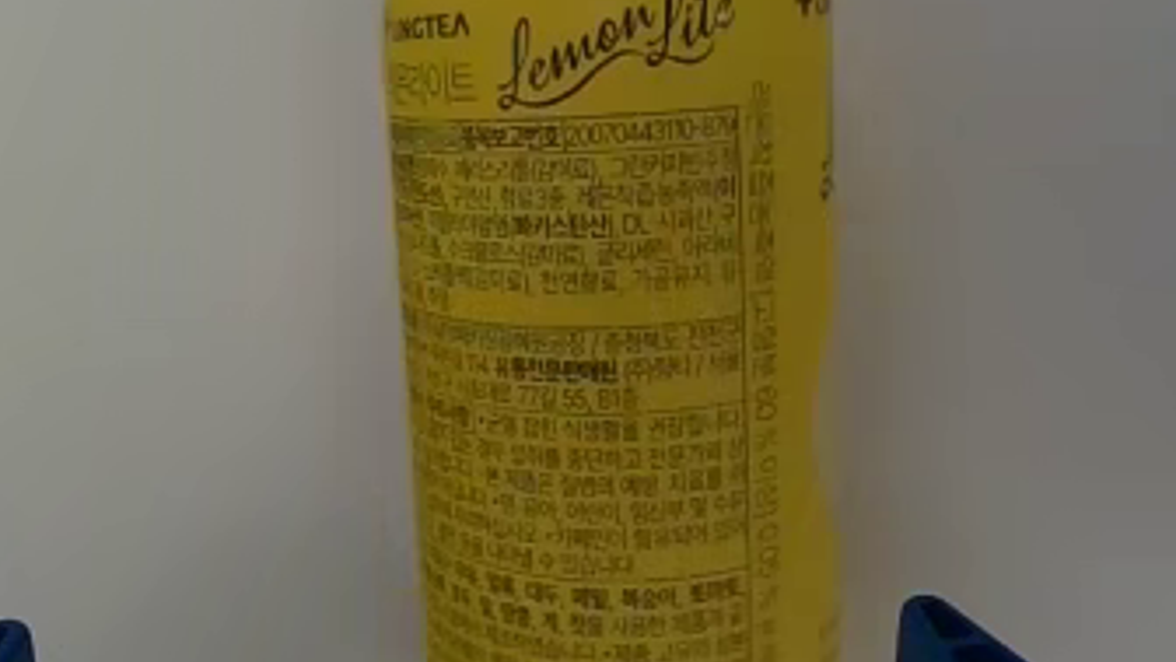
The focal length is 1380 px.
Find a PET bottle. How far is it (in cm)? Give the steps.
Position in the image: (610, 464)
Edges: (400, 317), (830, 306)
Span in the image = sqrt((830 - 400)^2 + (317 - 306)^2) = 430 px
Real span ≈ 5.9 cm
Distance from the camera = focal length * real span / span in the image = 1380 * 5.9 / 430 = 18.9 cm
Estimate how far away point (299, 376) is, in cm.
26.3
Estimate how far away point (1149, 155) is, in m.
0.200
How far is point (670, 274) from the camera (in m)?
0.172
